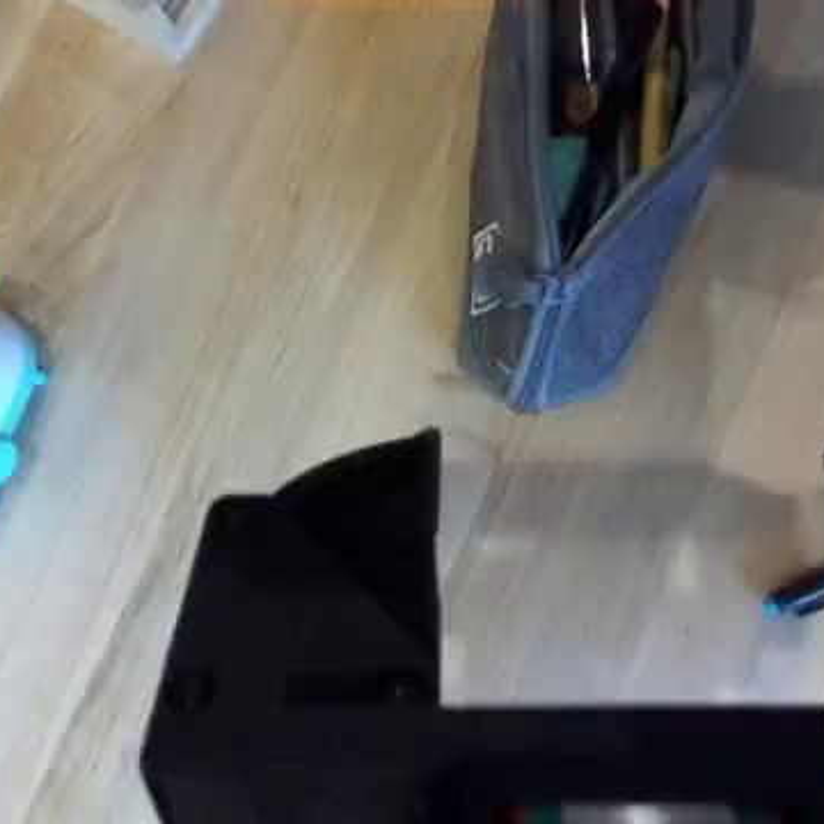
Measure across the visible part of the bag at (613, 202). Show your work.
True size: about 9.6 cm
Edge pixels: (469, 186), (692, 212)
Size in pixels = sqrt((692 - 469)^2 + (212 - 186)^2) = 225 px
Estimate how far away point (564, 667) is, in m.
0.380
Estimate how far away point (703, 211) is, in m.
0.399
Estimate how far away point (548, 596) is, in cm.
38.4
